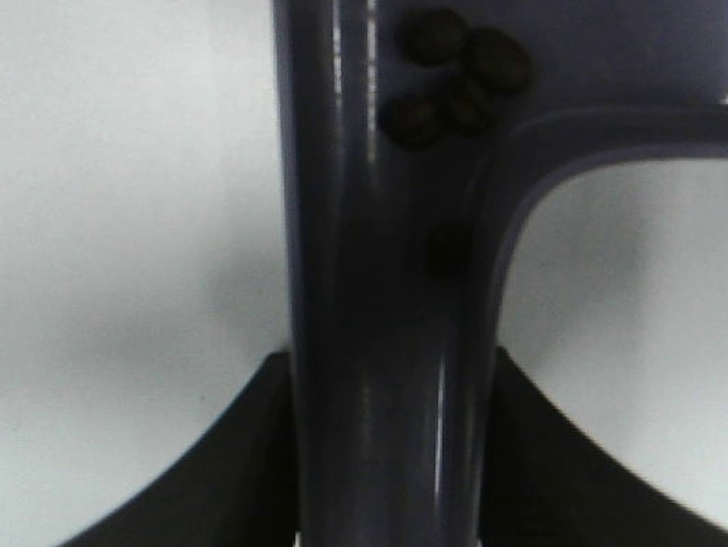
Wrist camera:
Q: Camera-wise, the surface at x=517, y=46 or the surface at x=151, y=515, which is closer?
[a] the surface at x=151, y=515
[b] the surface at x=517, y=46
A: [a]
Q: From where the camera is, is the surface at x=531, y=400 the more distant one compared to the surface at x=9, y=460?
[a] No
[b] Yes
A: [a]
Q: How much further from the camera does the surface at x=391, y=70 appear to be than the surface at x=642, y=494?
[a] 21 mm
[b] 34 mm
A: [a]
